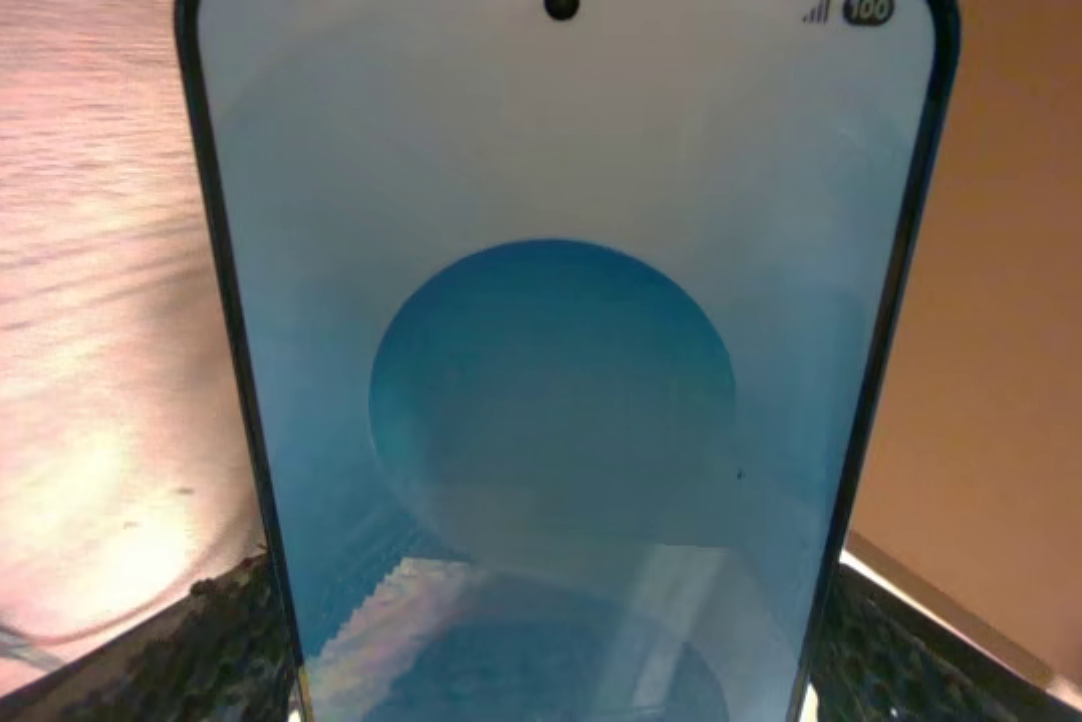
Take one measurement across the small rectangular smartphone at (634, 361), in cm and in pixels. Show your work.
Real span ≈ 7.7 cm
Endpoints: (235, 361), (884, 361)
Span in pixels = 884 - 235 = 649 px
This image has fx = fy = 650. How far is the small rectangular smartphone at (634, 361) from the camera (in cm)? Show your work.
Distance = focal length * real span / span in pixels = 650 * 7.7 / 649 = 7.7 cm
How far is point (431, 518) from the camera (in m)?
0.086
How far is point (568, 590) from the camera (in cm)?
9.0
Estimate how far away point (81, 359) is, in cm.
21.8
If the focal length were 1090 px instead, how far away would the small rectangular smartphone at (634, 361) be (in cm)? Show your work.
Distance = focal length * real span / span in pixels = 1090 * 7.7 / 649 = 12.9 cm
